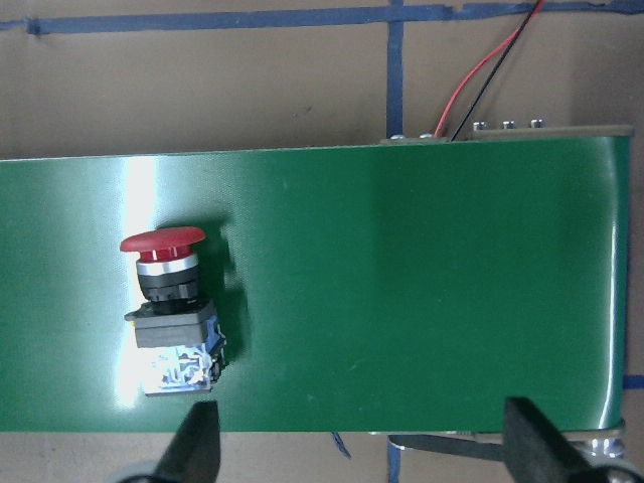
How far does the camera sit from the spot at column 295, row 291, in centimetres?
~24.6 centimetres.

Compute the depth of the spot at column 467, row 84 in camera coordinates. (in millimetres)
~295 millimetres.

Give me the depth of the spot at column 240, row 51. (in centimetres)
~30.1 centimetres.

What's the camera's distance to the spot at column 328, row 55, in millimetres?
~298 millimetres.

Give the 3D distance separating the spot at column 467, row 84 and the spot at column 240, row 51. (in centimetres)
~14.6 centimetres.

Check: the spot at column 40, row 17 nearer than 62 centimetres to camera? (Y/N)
Y.

